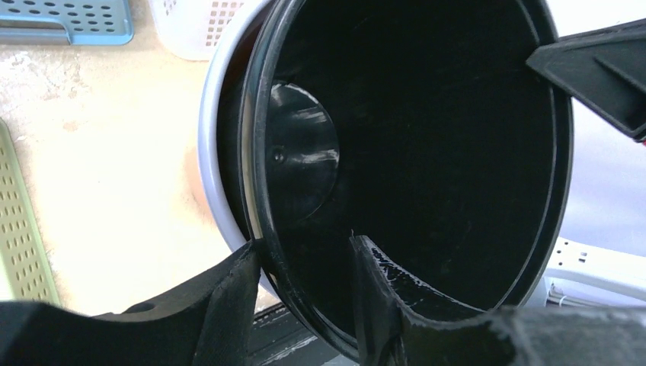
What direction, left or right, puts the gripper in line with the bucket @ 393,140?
Right.
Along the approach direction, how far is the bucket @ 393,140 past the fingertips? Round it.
13 cm.
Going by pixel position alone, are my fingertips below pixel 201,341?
No.
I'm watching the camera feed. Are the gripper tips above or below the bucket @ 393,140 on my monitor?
Below.
